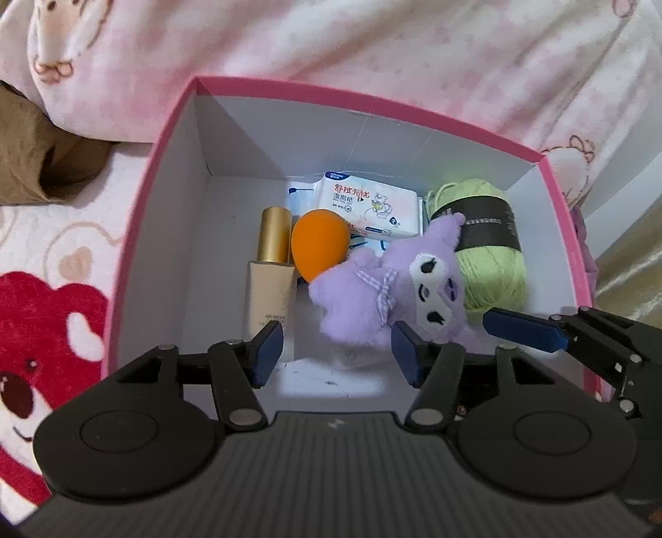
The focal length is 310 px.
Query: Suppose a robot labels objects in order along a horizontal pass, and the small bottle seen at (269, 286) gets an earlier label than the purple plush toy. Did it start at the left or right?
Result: left
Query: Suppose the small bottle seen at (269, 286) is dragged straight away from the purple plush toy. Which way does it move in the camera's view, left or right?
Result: left
